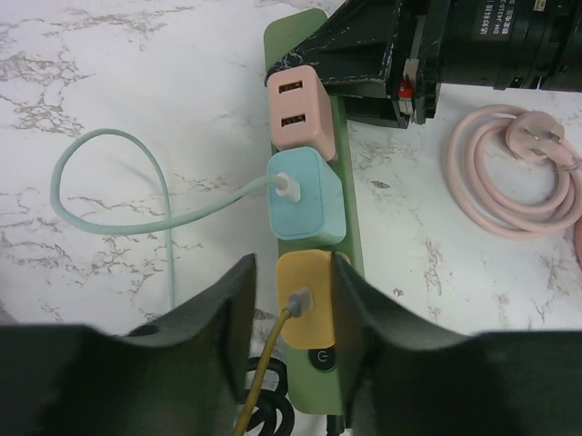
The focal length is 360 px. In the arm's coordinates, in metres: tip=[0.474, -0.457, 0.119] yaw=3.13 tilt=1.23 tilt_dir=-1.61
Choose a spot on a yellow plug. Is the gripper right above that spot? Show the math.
Yellow plug: at (306, 310)
Going straight down, the gripper lands at: (291, 268)
Gap right in the image ≈ 0.006 m
Gap up in the image ≈ -0.017 m
Image right, in the arm's axes = (cos(yaw), sin(yaw)) = (cos(3.13), sin(3.13)) = (-1.000, 0.012)
Image up, in the arm's axes = (-sin(yaw), cos(yaw)) = (-0.012, -1.000)
Move = gap right * image right + gap up * image up = 0.006 * (-1.000, 0.012) + (-0.017) * (-0.012, -1.000) = (-0.006, 0.017) m
New position = tip + move = (0.474, -0.457) + (-0.006, 0.017) = (0.468, -0.440) m
Length of the move = sqrt((-0.006)^2 + 0.017^2) = 0.018 m
Lined up (within 0.02 m)? 0.018 < 0.02, so yes
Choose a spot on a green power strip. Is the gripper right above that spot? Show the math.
Green power strip: at (354, 228)
Going straight down, the gripper lands at: (291, 268)
Gap right in the image ≈ 0.036 m
Gap up in the image ≈ 0.028 m
Image right, in the arm's axes = (cos(yaw), sin(yaw)) = (cos(3.13), sin(3.13)) = (-1.000, 0.012)
Image up, in the arm's axes = (-sin(yaw), cos(yaw)) = (-0.012, -1.000)
Move = gap right * image right + gap up * image up = 0.036 * (-1.000, 0.012) + 0.028 * (-0.012, -1.000) = (-0.036, -0.028) m
New position = tip + move = (0.474, -0.457) + (-0.036, -0.028) = (0.438, -0.485) m
Length of the move = sqrt((-0.036)^2 + (-0.028)^2) = 0.046 m
Lined up (within 0.02 m)? 0.046 >= 0.02, so no
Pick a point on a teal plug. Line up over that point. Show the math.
Teal plug: at (306, 193)
Going straight down, the gripper lands at: (291, 268)
Gap right in the image ≈ 0.007 m
Gap up in the image ≈ 0.032 m
Image right, in the arm's axes = (cos(yaw), sin(yaw)) = (cos(3.13), sin(3.13)) = (-1.000, 0.012)
Image up, in the arm's axes = (-sin(yaw), cos(yaw)) = (-0.012, -1.000)
Move = gap right * image right + gap up * image up = 0.007 * (-1.000, 0.012) + 0.032 * (-0.012, -1.000) = (-0.007, -0.032) m
New position = tip + move = (0.474, -0.457) + (-0.007, -0.032) = (0.467, -0.489) m
Length of the move = sqrt((-0.007)^2 + (-0.032)^2) = 0.033 m
Lined up already (within 0.02 m)? 0.033 >= 0.02, so no
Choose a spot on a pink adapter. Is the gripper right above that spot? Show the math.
Pink adapter: at (300, 113)
Going straight down, the gripper lands at: (291, 268)
Gap right in the image ≈ 0.004 m
Gap up in the image ≈ 0.074 m
Image right, in the arm's axes = (cos(yaw), sin(yaw)) = (cos(3.13), sin(3.13)) = (-1.000, 0.012)
Image up, in the arm's axes = (-sin(yaw), cos(yaw)) = (-0.012, -1.000)
Move = gap right * image right + gap up * image up = 0.004 * (-1.000, 0.012) + 0.074 * (-0.012, -1.000) = (-0.005, -0.074) m
New position = tip + move = (0.474, -0.457) + (-0.005, -0.074) = (0.469, -0.531) m
Length of the move = sqrt((-0.005)^2 + (-0.074)^2) = 0.074 m
Lined up (within 0.02 m)? 0.074 >= 0.02, so no
